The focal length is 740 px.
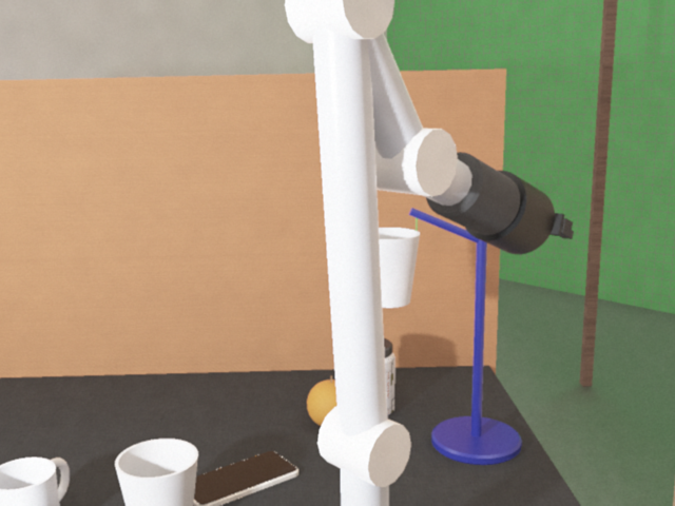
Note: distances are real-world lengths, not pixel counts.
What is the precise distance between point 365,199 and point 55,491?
501 mm

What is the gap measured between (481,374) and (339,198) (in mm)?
487

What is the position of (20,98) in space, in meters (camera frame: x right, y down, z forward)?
(-0.510, -0.249, 1.170)

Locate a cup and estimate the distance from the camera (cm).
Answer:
[397, 265], 92.0 cm

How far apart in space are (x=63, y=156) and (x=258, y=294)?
394mm

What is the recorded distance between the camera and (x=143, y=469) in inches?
33.06

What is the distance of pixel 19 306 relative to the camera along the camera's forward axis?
4.092ft

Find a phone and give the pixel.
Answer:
(242, 479)

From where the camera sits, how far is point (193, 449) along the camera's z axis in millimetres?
825

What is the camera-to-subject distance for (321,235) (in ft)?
4.074

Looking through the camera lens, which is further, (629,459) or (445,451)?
(629,459)

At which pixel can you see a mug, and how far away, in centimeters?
(25, 478), 83.8 centimeters

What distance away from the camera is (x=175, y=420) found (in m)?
1.105

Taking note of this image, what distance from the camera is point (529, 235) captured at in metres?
0.764

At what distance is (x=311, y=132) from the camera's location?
120.3 cm

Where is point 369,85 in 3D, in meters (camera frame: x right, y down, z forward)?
(0.025, -0.133, 0.585)

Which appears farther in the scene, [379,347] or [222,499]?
[222,499]

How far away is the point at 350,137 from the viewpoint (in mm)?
584

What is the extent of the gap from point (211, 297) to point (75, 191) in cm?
28.7

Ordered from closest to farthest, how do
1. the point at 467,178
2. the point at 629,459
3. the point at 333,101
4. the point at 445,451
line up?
the point at 333,101 → the point at 467,178 → the point at 445,451 → the point at 629,459
